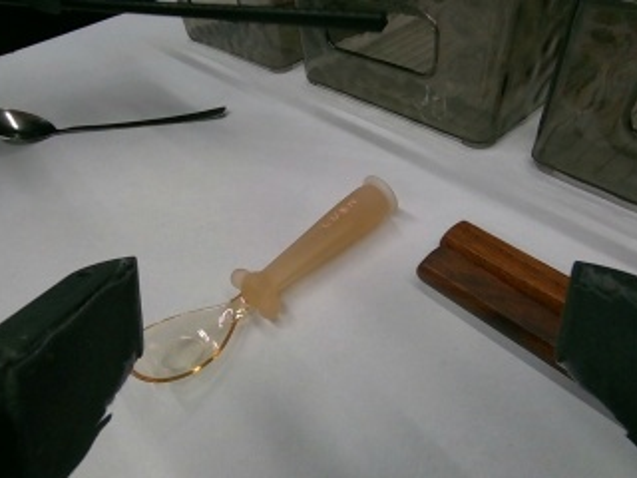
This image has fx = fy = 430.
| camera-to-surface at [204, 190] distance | 24 centimetres |
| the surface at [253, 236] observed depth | 21 centimetres |
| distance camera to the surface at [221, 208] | 22 centimetres |
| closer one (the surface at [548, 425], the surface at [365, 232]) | The surface at [548, 425] |
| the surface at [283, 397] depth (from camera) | 15 centimetres |
